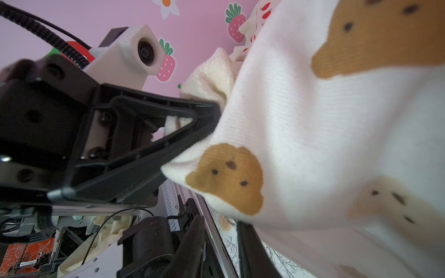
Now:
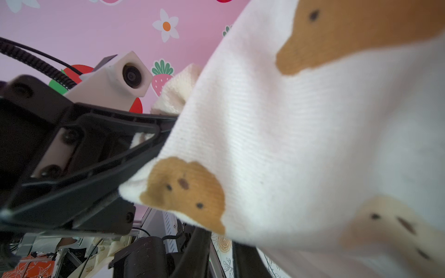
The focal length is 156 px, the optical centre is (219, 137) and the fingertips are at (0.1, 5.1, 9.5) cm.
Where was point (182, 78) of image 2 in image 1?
[216, 65]
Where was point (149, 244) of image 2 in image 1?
[155, 223]
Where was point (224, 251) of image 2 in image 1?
[225, 230]
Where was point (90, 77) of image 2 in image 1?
[105, 53]
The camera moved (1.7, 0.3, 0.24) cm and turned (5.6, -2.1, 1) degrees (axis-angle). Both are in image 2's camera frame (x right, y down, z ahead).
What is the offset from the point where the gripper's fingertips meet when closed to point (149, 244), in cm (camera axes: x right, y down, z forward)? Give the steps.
Match in image 1: (155, 223)
Lens distortion: small
Corrected for the turn = (155, 223) rotated by (-5.6, 2.1, -1) degrees = (160, 244)
Disparity in x = 160 - 149 = 11 px
Pixels from centre = 160 - 219 = -59 px
Depth = (focal length · move right - pixels from centre · move ahead) / disparity = (156 · 1.7 - (-59) · 0.24) / 11 = (265.2 - (-14.16)) / 11 = 279.36 / 11 = 25.4 cm
Right of the camera ≈ -11.5 cm
Down from the camera ≈ 16.4 cm
From the fingertips = (right, down, depth) - fingertips = (-11.5, 16.4, 25.4) - (0.1, 5.1, 9.5) = (-11.6, 11.3, 15.9) cm
Would the fingertips close on that exact spot? no
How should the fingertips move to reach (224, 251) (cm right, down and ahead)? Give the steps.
Match in image 1: (225, 230)
Lens distortion: small
Corrected for the turn = (225, 230) rotated by (-5.6, 2.1, -1) degrees = (233, 252)
Disparity in x = 233 - 224 = 9 px, too small to triangulate
Estimated depth ≈ 28.9 cm
Right of the camera ≈ 0.8 cm
Down from the camera ≈ 19.8 cm
From the fingertips = (right, down, depth) - fingertips = (0.8, 19.8, 28.9) - (0.1, 5.1, 9.5) = (0.7, 14.7, 19.4) cm
Would the fingertips close on that exact spot? no
